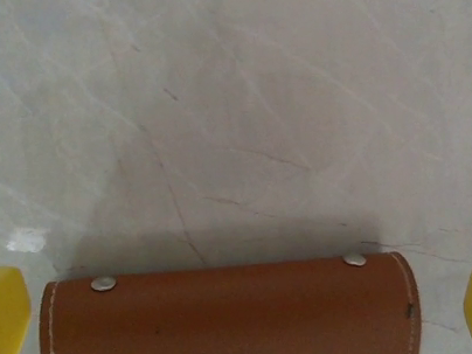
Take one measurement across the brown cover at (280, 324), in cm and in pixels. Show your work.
Actual span ~ 10.5 cm
Endpoints: (40, 324), (420, 324)
Span in the image = 420 - 40 = 380 px
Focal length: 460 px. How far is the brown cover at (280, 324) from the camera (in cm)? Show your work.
Depth = focal length * actual span / span in the image = 460 * 10.5 / 380 = 12.7 cm
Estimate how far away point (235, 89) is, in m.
0.131
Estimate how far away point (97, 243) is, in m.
0.135
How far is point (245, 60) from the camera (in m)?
0.129
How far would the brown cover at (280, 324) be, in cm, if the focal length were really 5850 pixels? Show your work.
Depth = focal length * actual span / span in the image = 5850 * 10.5 / 380 = 161.6 cm
